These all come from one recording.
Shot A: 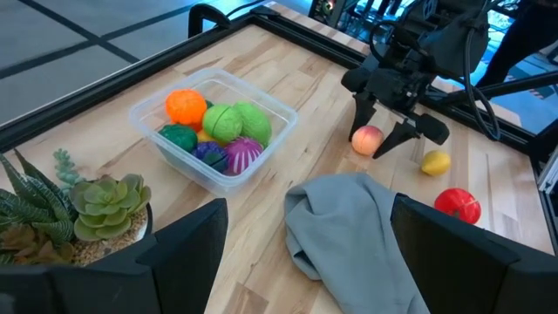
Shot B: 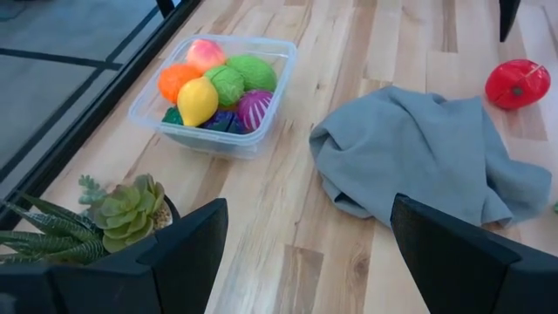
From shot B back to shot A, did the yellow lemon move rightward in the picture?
yes
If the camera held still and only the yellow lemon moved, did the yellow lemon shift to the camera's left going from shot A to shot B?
yes
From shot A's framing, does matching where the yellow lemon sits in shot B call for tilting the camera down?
yes
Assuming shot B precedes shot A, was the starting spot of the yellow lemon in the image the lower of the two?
no
